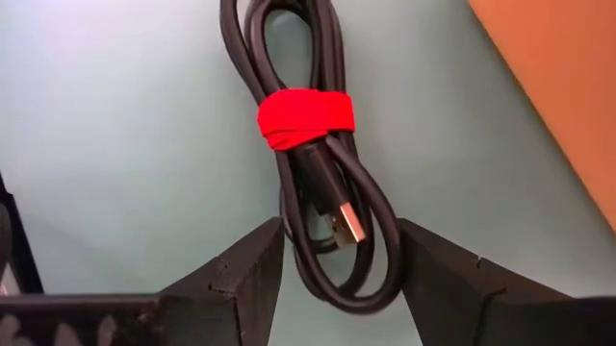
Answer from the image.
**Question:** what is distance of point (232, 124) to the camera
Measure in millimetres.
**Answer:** Approximately 128 mm.

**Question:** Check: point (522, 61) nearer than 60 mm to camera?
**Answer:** no

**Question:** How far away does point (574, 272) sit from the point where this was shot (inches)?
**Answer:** 4.9 in.

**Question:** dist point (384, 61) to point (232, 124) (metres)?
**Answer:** It's about 0.067 m.

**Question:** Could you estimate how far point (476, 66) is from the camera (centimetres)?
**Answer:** Around 12.6 cm.

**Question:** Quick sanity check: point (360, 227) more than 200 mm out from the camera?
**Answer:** no

